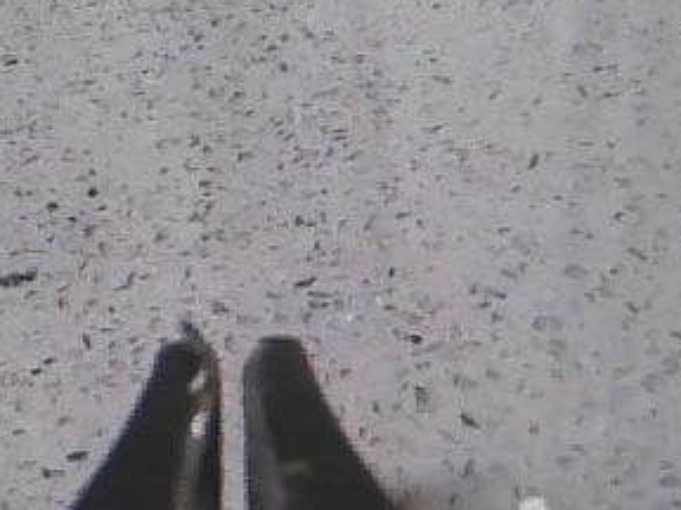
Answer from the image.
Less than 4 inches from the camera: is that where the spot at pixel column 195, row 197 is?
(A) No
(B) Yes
(A) No
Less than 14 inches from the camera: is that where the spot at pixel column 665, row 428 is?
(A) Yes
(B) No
(A) Yes
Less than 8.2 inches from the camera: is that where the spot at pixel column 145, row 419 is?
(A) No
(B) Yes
(B) Yes
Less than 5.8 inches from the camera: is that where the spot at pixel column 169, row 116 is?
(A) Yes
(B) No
(B) No
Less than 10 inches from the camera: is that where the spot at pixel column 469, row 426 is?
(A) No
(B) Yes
(B) Yes
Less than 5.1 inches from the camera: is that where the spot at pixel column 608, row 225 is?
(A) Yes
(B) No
(B) No
